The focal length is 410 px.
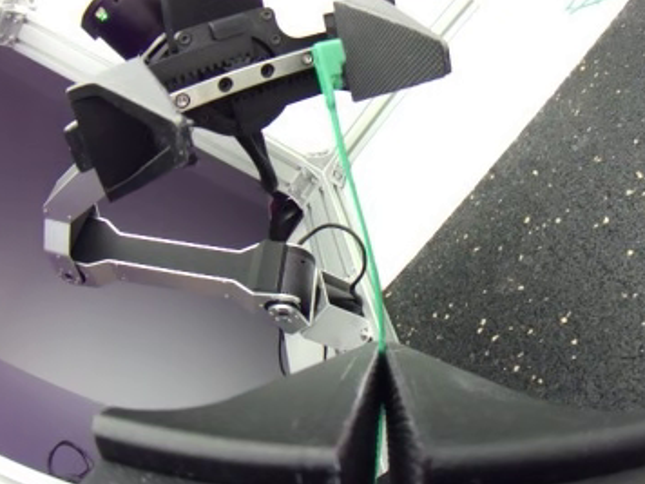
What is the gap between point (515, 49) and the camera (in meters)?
0.493

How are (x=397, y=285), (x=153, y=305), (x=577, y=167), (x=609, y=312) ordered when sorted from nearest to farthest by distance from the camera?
1. (x=609, y=312)
2. (x=577, y=167)
3. (x=397, y=285)
4. (x=153, y=305)

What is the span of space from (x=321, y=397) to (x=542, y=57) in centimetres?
53.4

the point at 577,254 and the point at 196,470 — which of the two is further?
the point at 577,254

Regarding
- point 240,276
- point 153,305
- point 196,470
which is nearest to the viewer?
point 196,470

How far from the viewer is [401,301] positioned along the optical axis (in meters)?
0.473

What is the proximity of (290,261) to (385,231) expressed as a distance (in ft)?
0.624

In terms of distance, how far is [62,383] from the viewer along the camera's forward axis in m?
1.138

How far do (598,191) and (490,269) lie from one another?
130 mm

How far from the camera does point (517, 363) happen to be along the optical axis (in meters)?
0.306

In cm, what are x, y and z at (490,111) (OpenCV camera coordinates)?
(21.6, -17.4, 49.1)

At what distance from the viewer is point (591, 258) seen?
282mm

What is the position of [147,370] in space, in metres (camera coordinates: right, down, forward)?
(-0.664, 0.469, 1.389)

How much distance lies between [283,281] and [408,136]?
34.8 centimetres

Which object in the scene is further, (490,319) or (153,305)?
(153,305)

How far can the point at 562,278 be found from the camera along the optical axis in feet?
0.987

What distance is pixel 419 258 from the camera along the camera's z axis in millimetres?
477

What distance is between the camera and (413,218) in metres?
0.541

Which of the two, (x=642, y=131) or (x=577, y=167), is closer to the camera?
(x=642, y=131)

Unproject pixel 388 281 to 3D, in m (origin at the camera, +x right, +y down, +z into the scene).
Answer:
(0.086, 0.052, 0.534)

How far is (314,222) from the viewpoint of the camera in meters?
0.728

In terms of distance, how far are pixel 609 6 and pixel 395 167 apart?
405mm

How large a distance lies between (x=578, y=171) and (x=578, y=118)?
0.066 meters
